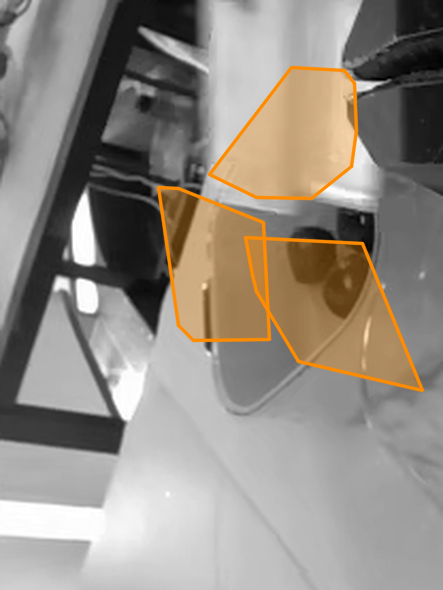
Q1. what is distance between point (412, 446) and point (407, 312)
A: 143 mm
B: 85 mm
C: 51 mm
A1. C

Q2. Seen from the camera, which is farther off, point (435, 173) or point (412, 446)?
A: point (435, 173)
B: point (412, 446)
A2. B

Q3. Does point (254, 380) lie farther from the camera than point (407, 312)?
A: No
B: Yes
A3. B

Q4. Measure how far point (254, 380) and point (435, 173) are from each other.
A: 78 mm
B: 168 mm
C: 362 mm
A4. C

